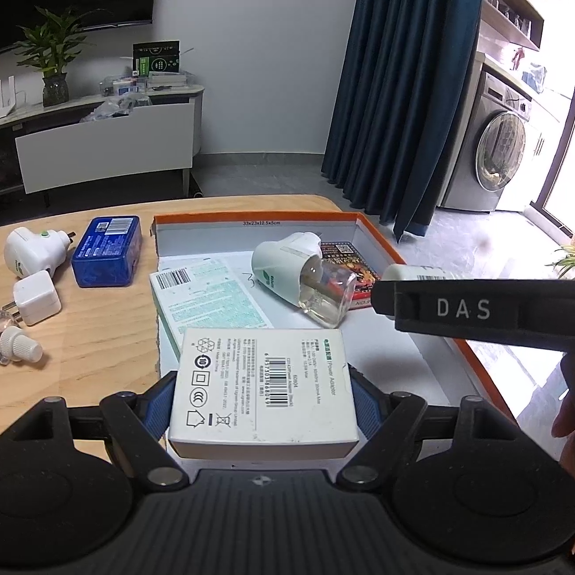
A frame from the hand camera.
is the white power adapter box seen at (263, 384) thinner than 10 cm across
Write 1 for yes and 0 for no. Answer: 1
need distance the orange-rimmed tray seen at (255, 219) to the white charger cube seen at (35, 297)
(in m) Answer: 0.226 m
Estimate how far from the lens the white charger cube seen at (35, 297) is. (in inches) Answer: 9.3 in
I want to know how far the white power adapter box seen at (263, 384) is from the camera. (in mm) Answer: 131 mm
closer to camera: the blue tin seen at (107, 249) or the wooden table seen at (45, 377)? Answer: the wooden table
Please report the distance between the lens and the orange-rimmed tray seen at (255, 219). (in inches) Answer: 13.0 in
